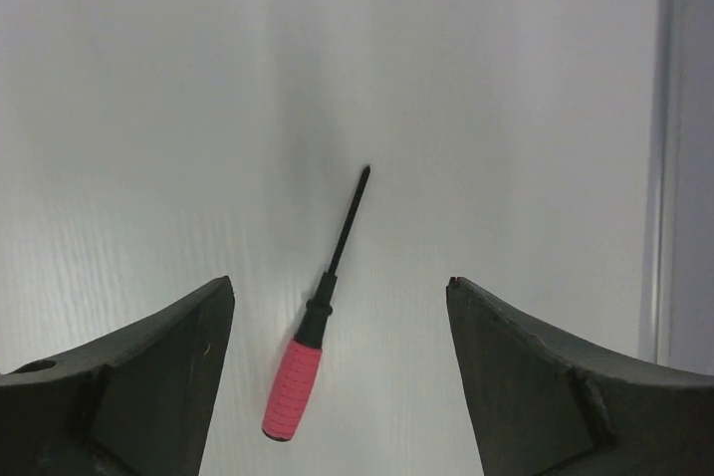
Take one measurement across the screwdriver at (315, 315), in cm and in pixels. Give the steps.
Physical span ≈ 16.9 cm
Endpoints: (274, 440), (365, 167)
Span in pixels = √((365 - 274)² + (440 - 167)²) = 288 px
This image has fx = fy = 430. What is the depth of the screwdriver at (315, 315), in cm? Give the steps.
Distance from the camera = focal length × physical span / span in pixels = 430 × 16.9 / 288 = 25.2 cm
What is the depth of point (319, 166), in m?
0.254
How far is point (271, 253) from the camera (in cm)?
25.2
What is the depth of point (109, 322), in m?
0.234
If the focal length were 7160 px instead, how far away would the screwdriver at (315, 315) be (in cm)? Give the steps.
Distance from the camera = focal length × physical span / span in pixels = 7160 × 16.9 / 288 = 420.2 cm
